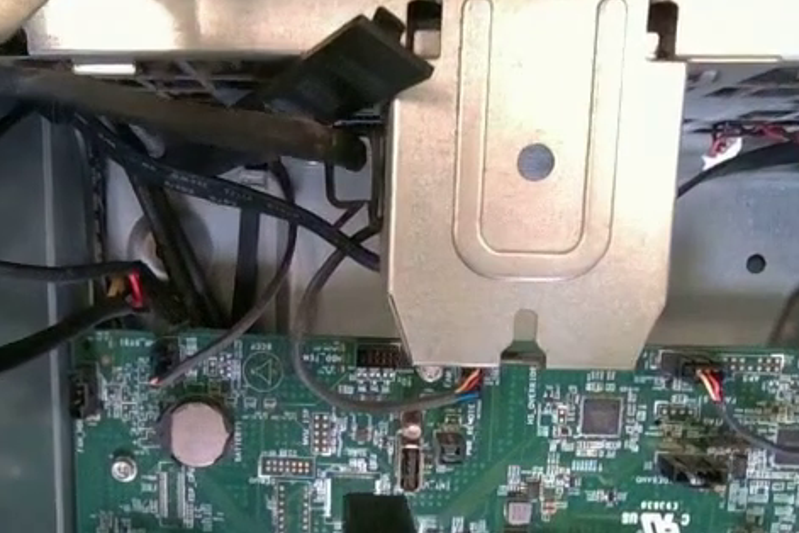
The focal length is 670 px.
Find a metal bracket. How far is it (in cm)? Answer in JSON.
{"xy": [535, 148], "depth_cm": 11.1}
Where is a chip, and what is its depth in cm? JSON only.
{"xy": [599, 421], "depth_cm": 19.9}
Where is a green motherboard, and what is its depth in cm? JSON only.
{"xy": [603, 472], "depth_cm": 20.1}
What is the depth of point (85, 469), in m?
0.211
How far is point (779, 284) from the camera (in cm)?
20.4
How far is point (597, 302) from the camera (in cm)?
11.3
